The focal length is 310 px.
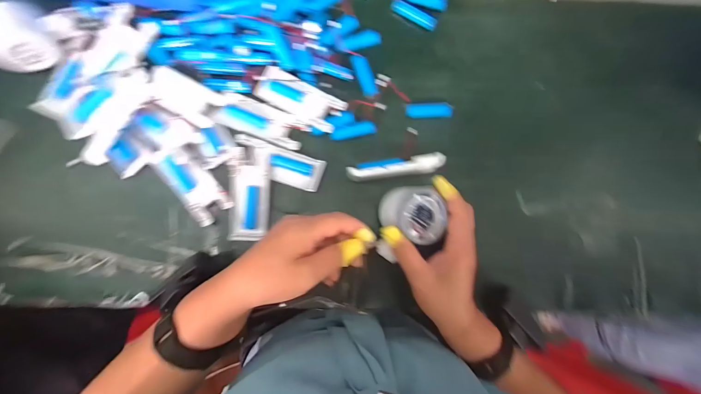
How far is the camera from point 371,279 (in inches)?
14.07

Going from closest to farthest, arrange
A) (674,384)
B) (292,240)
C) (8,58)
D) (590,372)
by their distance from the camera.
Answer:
(292,240) < (8,58) < (674,384) < (590,372)

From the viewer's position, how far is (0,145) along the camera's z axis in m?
0.367

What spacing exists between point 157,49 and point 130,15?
0.132ft

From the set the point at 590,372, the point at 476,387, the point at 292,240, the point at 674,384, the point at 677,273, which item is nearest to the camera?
the point at 292,240

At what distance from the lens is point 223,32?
0.372 meters

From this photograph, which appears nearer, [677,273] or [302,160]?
[302,160]

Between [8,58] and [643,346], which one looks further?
[643,346]

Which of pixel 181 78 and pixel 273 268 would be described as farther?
pixel 181 78

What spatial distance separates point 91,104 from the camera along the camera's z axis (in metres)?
0.348

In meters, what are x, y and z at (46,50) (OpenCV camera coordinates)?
(-0.356, -0.171, 0.360)

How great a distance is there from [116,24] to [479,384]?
543mm

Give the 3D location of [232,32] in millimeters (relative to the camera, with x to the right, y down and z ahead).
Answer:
(-143, -200, 372)

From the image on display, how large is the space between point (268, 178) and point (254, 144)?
0.045m

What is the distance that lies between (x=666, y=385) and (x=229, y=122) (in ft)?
3.362

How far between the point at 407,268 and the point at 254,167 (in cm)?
20.6

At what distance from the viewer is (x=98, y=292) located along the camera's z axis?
1.147ft

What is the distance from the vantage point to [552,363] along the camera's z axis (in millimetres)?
908

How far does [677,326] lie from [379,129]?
650mm

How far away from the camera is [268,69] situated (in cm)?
37.2

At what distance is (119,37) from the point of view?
0.356 meters

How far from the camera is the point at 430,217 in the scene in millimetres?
325

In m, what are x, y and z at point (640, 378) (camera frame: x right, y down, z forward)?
(0.678, 0.424, 0.716)
